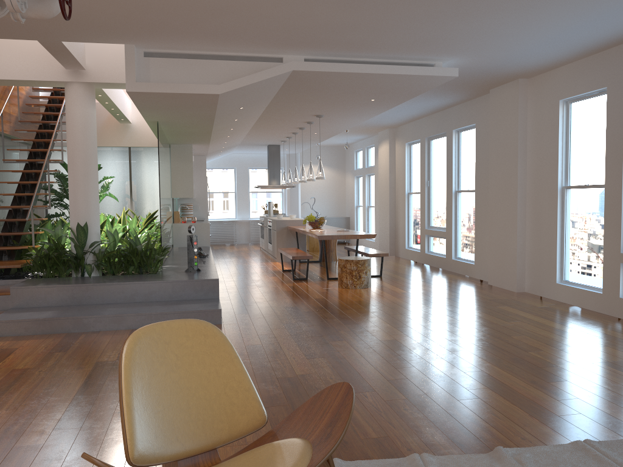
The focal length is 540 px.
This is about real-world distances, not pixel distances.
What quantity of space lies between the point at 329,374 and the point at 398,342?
104 cm

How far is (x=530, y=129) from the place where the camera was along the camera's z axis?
6.76 m

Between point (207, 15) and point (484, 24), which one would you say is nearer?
point (207, 15)

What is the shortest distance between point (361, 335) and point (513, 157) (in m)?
3.55

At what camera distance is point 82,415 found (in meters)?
3.09

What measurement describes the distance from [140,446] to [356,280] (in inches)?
222

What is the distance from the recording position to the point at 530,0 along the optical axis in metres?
4.09

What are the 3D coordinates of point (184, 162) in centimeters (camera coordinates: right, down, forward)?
(-234, -132, 995)

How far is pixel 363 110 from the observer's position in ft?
26.0

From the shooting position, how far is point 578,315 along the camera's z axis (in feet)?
18.1

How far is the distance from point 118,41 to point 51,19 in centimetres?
69

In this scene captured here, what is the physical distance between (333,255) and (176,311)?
222 inches

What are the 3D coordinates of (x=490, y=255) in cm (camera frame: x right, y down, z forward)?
(250, 30, 753)

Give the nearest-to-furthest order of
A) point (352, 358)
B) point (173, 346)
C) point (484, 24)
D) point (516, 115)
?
point (173, 346)
point (352, 358)
point (484, 24)
point (516, 115)

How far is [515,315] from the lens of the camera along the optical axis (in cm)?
559

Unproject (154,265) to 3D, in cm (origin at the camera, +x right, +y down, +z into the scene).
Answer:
(-183, 37, 632)

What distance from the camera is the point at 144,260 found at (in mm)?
6306

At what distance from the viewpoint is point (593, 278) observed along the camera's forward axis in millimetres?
5856

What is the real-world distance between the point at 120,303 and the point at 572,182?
17.1 ft

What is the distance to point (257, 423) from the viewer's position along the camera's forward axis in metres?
2.09

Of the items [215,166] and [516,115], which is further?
[215,166]

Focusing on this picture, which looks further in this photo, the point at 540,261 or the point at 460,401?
the point at 540,261

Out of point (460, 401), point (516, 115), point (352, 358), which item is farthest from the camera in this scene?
point (516, 115)
